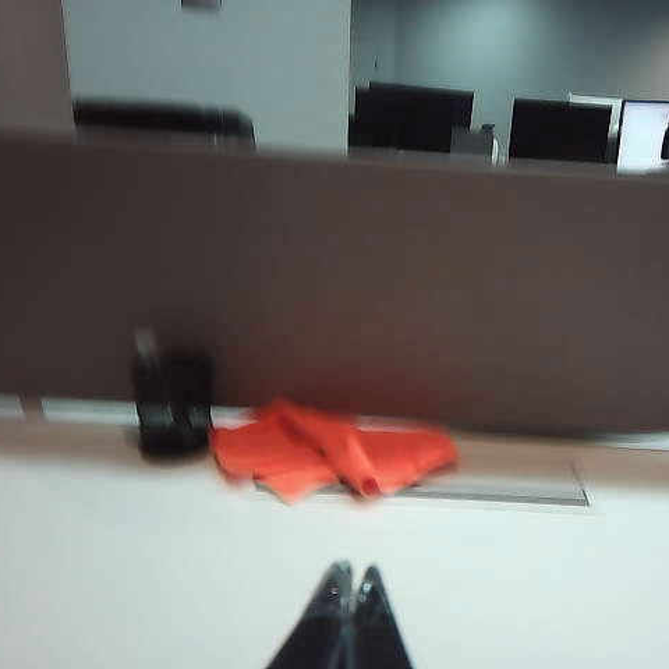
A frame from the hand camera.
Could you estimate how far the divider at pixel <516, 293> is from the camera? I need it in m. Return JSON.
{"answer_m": 0.752}

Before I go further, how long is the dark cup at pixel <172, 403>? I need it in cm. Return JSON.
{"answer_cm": 12.5}

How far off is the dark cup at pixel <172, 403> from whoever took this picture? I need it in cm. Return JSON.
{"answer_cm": 73.7}

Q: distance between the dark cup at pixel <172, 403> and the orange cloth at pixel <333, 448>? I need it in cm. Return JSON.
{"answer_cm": 19.5}

